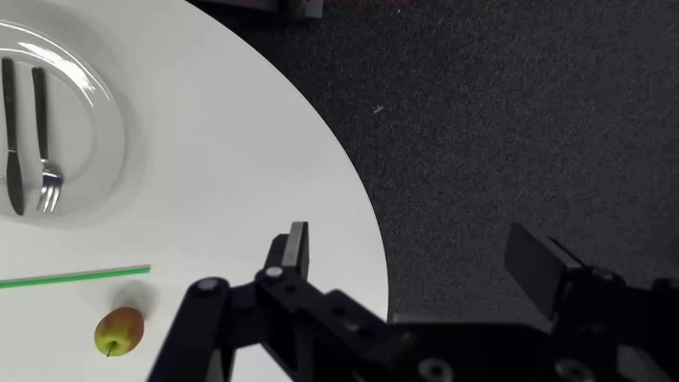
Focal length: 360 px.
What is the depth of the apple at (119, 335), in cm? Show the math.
Physical size: about 6.9 cm
Edge pixels: (119, 308), (119, 355)
Apparent size = 355 - 308 = 47 px
Depth = focal length * physical size / apparent size = 360 * 6.9 / 47 = 52.9 cm
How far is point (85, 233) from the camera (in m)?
0.544
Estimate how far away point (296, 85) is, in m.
1.244
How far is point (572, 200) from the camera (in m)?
1.570
